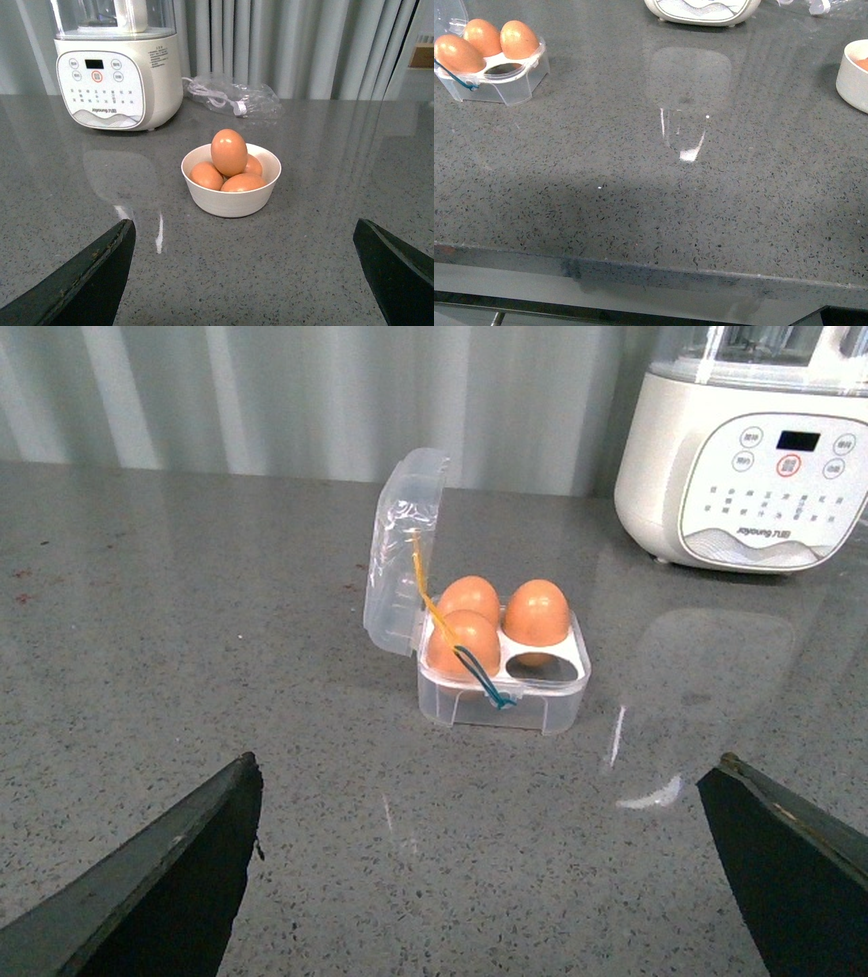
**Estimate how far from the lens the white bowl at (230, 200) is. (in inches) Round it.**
11

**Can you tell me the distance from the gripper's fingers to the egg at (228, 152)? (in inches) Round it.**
8

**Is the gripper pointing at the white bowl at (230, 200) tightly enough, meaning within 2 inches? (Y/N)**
N

